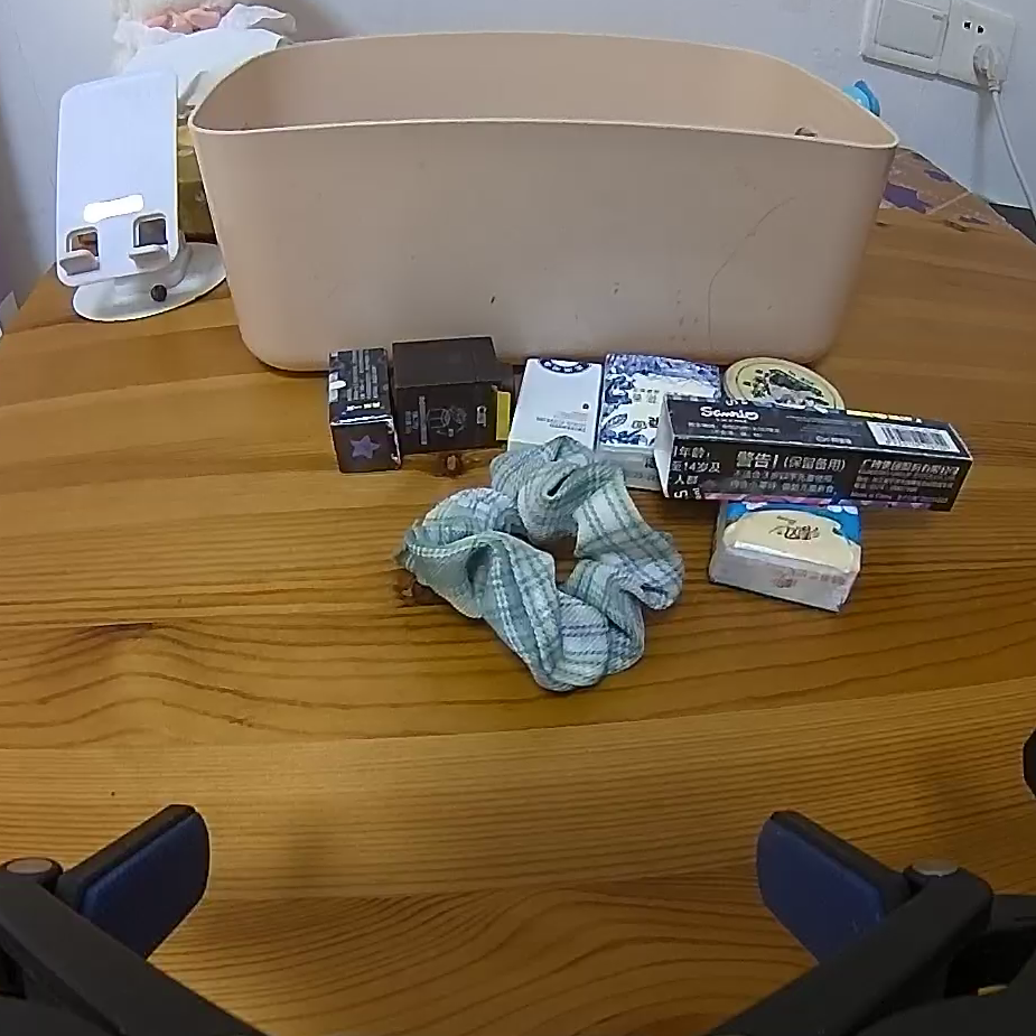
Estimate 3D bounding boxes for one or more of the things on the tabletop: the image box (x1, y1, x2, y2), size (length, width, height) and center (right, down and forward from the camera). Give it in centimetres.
small wrapped soap bar: [709, 501, 860, 612]; [4.9, 3.2, 2.2]; [8.9, 1.0, 27.3] cm

